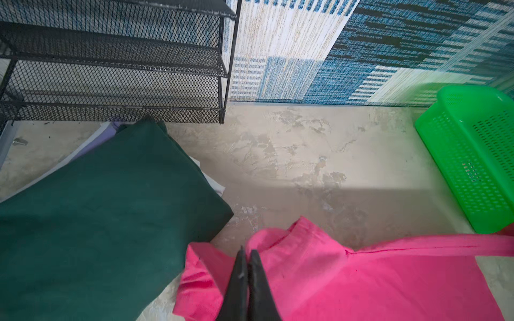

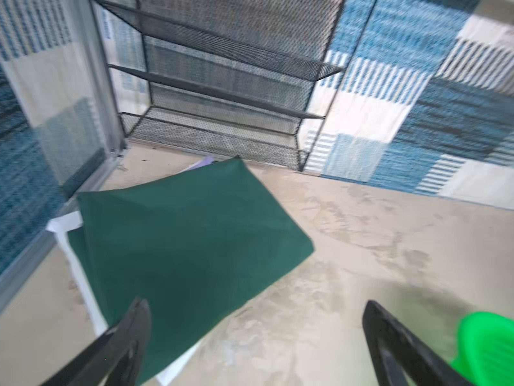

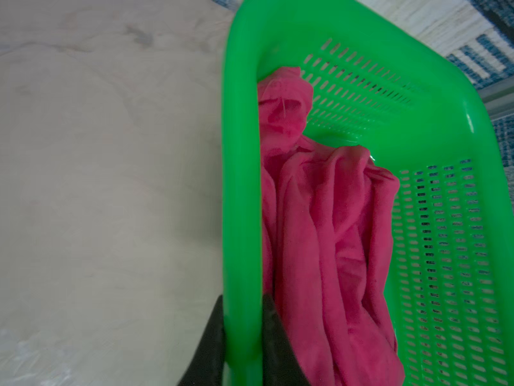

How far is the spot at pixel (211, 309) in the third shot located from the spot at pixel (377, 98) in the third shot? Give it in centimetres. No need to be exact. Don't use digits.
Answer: Twenty-one centimetres
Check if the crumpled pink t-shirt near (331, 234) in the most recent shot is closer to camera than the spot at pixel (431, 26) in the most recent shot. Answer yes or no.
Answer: Yes
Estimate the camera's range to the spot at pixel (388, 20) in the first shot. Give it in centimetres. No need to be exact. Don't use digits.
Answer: Thirty-four centimetres
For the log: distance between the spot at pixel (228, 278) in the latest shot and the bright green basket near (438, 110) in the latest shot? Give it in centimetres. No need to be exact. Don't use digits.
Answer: Twenty-one centimetres
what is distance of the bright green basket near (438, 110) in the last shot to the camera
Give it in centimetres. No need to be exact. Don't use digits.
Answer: Eighteen centimetres
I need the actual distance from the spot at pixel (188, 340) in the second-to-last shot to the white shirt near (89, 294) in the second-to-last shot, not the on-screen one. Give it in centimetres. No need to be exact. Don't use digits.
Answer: Thirteen centimetres
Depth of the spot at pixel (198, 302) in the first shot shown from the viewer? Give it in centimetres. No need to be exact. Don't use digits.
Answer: Twenty-five centimetres
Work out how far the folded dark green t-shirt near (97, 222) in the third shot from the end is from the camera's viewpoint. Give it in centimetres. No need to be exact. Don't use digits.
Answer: Twenty-three centimetres
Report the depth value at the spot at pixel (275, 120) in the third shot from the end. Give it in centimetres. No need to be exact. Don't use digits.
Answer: Forty-three centimetres
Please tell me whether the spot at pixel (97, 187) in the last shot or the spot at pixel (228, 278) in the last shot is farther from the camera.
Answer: The spot at pixel (97, 187) in the last shot
